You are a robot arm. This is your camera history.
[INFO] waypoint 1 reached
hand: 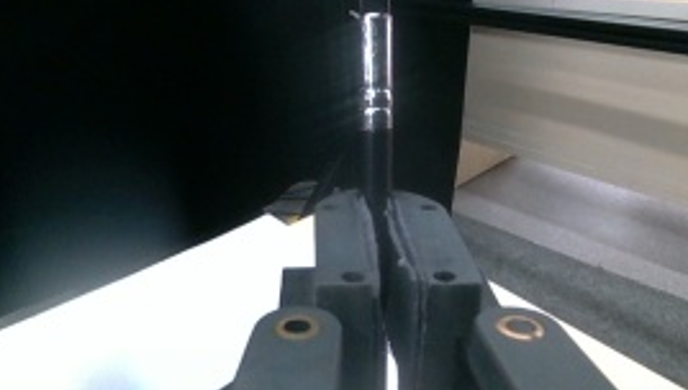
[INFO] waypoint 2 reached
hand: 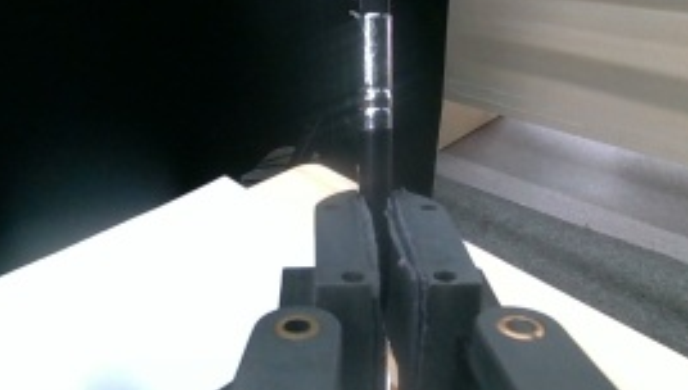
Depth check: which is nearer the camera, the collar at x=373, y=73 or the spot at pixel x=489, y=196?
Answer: The collar at x=373, y=73
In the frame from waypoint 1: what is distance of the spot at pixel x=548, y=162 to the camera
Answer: 1.58 m
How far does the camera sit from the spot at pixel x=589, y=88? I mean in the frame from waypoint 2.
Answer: 1.37 m
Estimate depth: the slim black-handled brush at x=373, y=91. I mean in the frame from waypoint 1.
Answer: 0.09 m
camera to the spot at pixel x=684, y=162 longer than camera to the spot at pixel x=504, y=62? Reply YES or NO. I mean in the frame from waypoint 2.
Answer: NO
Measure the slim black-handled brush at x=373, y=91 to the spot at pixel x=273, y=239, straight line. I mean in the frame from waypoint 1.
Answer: 0.48 m
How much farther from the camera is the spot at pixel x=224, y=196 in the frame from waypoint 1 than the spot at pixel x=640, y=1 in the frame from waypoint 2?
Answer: 0.21 m
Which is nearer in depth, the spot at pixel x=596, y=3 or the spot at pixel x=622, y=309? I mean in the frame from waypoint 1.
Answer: The spot at pixel x=596, y=3
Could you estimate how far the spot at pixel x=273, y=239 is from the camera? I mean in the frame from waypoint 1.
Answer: 0.56 m
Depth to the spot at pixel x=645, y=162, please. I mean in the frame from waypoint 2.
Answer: 1.76 m
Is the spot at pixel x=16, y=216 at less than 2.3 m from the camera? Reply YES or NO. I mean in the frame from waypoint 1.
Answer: YES
